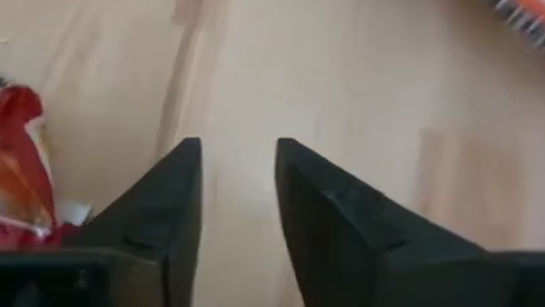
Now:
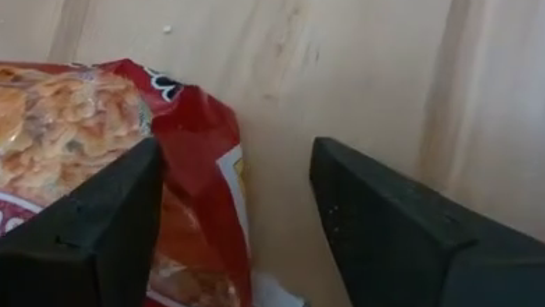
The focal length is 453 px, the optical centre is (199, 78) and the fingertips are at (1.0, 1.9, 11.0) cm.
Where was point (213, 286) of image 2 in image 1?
[29, 205]
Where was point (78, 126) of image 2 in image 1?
out of view
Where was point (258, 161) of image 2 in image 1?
[63, 130]
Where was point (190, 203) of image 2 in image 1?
[12, 155]
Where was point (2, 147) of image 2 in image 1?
out of view
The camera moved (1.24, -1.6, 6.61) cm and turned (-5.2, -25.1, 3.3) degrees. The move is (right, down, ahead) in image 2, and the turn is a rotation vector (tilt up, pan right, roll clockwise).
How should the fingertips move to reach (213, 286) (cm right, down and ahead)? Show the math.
In image 1: (29, 205)
Lens distortion: small
With the camera's turn undone = (29, 205) rotated by (5.2, 25.1, -3.3) degrees = (242, 158)
Parallax in y = 158 - 286 = -128 px
Pixels from centre = 158 - 78 = 80 px
Depth = (focal length * move down - pixels from centre * move ahead) / parallax = (453 * (-1.6) - 80 * 6.61) / (-128) = (-724.8 - 528.8) / (-128) = -1253.6 / (-128) = 9.8 cm
Right of the camera = (x - centre x) * depth / focal length = (213 - 199) * 9.8 / 453 = 0.3 cm
Down from the camera = (y - centre y) * depth / focal length = (286 - 78) * 9.8 / 453 = 4.5 cm
From the fingertips = (right, down, depth) - fingertips = (0.3, 4.5, 9.8) - (1.0, 1.9, 11.0) = (-0.7, 2.6, -1.2) cm
Is that point where the fingertips would close? no
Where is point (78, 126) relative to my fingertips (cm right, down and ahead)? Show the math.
In image 1: out of view, so can't triangulate
Depth ~ 11.7 cm
Right of the camera = (x - centre x) * depth / focal length = (78 - 199) * 11.7 / 453 = -3.1 cm
Down from the camera = (y - centre y) * depth / focal length = (126 - 78) * 11.7 / 453 = 1.2 cm
From the fingertips = (right, down, depth) - fingertips = (-3.1, 1.2, 11.7) - (1.0, 1.9, 11.0) = (-4.1, -0.7, 0.7) cm
Is that point where the fingertips would close? maybe
